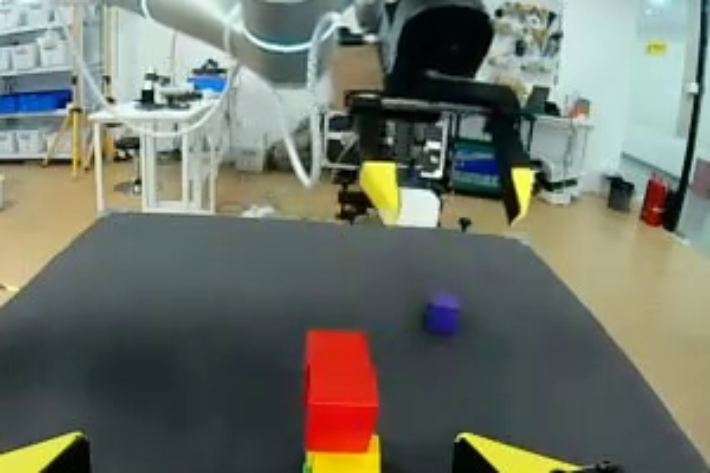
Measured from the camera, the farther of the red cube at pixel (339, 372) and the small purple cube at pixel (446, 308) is the small purple cube.
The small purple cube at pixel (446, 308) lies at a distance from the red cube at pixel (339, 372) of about 29 centimeters.
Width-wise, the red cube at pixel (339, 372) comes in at 3 centimeters.
